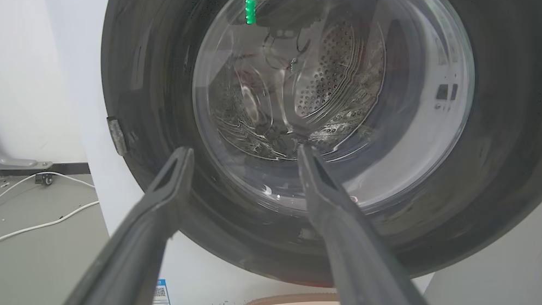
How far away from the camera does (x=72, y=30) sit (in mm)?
272

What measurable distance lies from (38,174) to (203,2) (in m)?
1.070

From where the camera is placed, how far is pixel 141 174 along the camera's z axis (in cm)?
33.2

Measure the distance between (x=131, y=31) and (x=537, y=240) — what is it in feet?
3.724

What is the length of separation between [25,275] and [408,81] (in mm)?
941

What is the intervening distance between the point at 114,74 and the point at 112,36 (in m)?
0.039

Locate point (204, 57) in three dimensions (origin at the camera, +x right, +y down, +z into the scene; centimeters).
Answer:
(-8.0, -11.5, 31.4)

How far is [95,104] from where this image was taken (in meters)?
0.312

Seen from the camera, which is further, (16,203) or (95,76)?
(16,203)

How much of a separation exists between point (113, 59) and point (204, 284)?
419mm

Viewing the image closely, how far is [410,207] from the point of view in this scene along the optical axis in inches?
15.47

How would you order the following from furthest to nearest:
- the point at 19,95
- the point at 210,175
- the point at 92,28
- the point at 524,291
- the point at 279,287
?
1. the point at 19,95
2. the point at 524,291
3. the point at 279,287
4. the point at 210,175
5. the point at 92,28

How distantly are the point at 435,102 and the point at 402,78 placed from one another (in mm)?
59

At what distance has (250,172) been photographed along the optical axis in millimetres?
417

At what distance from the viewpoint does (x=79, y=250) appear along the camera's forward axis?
2.320 feet

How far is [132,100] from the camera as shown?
0.954 feet

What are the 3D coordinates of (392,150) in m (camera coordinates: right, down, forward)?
(0.185, -0.003, 0.426)

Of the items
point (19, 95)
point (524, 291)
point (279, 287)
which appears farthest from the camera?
point (19, 95)

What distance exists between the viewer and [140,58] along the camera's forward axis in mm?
273

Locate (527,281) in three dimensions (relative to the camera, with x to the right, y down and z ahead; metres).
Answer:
(0.632, 0.319, 0.687)

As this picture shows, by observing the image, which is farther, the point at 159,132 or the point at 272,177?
the point at 272,177

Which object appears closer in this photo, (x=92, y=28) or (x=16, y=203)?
(x=92, y=28)

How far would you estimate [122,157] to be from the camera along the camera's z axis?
351 mm
